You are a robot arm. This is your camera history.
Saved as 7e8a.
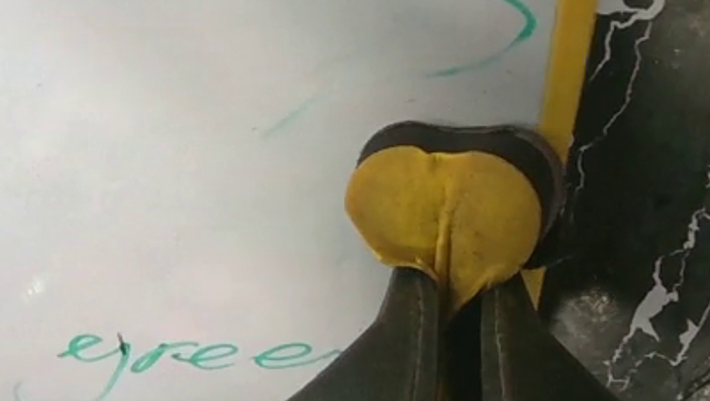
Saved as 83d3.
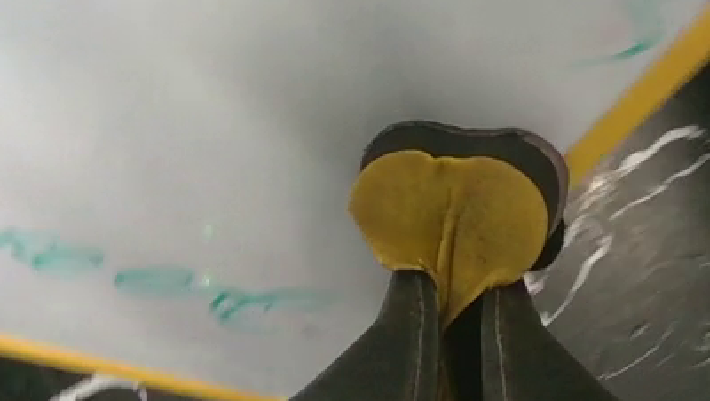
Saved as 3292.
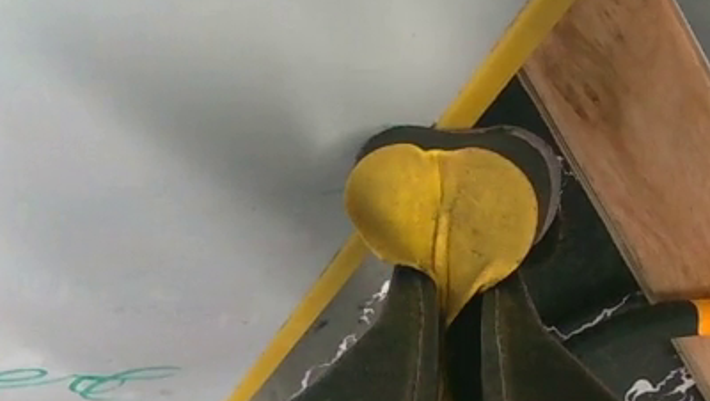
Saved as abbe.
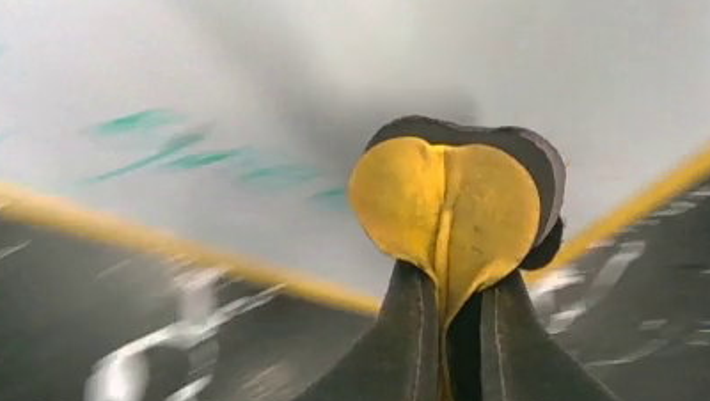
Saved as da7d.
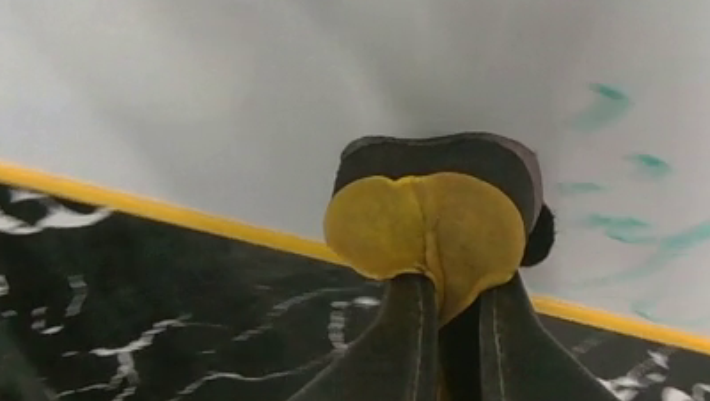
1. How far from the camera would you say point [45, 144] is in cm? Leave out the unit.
21.8
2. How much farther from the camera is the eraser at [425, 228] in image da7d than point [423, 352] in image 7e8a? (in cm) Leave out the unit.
2.7
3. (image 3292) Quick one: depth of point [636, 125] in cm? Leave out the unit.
26.1
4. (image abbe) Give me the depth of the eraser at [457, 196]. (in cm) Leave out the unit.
12.1
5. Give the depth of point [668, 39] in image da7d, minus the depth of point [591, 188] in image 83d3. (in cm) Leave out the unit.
-4.6
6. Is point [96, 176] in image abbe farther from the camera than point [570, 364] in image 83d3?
yes
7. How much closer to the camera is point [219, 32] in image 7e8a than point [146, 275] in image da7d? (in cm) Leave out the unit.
9.1
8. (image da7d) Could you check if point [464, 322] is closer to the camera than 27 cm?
yes
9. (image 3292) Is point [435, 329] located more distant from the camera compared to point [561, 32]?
no
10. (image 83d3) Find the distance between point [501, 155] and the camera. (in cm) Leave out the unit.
11.5
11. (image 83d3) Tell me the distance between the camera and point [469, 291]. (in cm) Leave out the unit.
12.2
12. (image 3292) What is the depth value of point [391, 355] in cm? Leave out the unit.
9.7
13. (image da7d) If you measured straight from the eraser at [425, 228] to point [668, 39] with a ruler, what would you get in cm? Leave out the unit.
9.0
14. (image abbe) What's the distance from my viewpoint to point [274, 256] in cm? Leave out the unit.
22.6
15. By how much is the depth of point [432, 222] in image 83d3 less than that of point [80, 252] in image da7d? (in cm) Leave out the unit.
10.6
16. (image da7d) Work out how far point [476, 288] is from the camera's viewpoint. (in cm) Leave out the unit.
12.3
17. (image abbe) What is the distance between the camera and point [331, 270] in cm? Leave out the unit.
23.3
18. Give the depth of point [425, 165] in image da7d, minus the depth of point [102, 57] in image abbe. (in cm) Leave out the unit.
-4.8
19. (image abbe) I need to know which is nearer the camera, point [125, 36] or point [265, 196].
point [125, 36]
